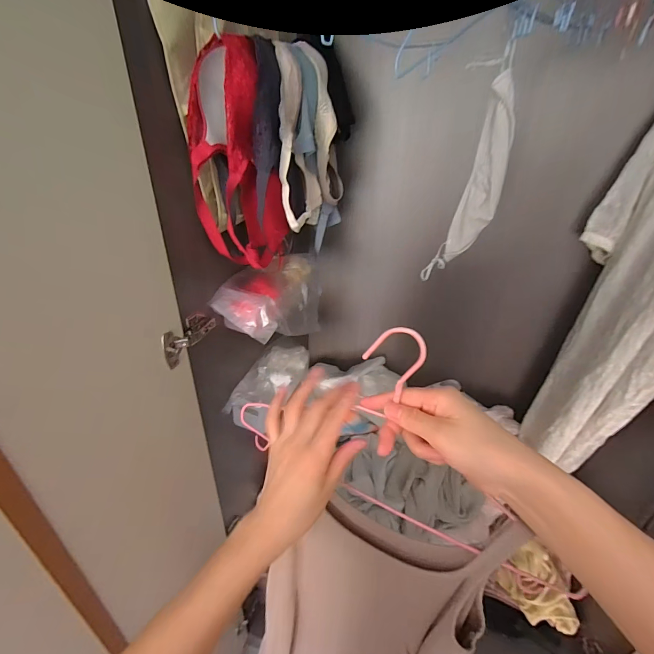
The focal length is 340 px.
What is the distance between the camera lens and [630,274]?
2.165 ft

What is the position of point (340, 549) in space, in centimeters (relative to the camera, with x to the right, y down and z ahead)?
(3.6, 58.7, 89.8)

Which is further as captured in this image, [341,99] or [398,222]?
[398,222]

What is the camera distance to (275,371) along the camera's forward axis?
0.812 metres

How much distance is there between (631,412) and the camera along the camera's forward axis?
2.078 ft

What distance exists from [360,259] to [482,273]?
359 mm

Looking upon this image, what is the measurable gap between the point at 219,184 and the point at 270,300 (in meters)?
0.202

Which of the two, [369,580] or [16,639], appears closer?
[16,639]

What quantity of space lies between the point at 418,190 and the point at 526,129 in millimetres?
272

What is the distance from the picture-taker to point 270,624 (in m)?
0.838

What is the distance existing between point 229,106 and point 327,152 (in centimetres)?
23.7

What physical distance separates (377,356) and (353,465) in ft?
1.181

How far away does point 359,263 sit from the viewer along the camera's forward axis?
3.514 feet

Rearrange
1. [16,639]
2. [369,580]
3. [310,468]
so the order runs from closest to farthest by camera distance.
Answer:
1. [310,468]
2. [16,639]
3. [369,580]

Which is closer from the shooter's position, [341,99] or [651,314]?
[651,314]

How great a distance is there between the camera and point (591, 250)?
803 millimetres

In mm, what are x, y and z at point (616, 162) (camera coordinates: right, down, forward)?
(629, -358, 737)

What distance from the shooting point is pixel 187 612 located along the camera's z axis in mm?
283

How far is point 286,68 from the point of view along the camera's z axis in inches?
19.95

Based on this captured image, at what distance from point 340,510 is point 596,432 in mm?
589

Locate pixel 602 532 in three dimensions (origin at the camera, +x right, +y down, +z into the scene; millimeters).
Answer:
(197, 147, 244)

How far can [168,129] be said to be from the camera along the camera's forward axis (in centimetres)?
44.1

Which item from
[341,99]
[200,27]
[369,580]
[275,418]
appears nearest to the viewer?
[275,418]
